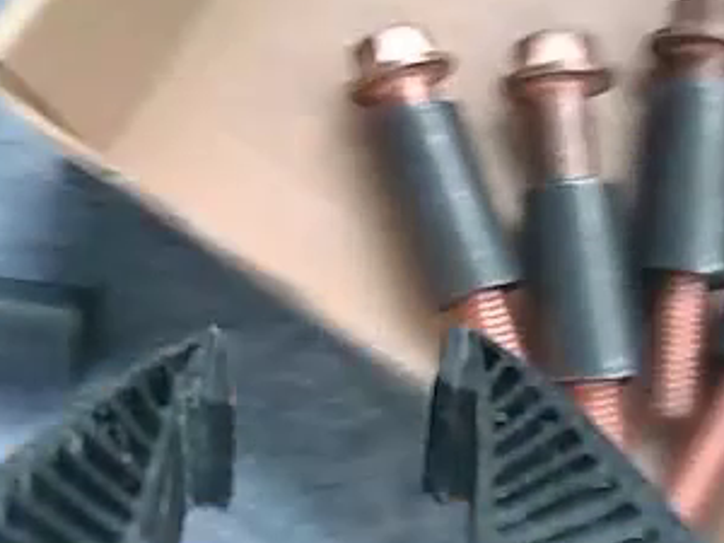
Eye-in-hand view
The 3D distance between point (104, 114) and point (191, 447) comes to 10.1 cm.
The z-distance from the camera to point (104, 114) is 19.7 cm.
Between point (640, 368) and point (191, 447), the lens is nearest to point (191, 447).
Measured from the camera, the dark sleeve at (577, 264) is 18.4 cm away.
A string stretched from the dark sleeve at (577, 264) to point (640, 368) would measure 2.2 cm.
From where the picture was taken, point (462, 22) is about 21.0 cm away.
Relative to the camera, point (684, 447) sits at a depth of 18.9 cm.
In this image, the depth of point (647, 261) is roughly 18.6 cm.
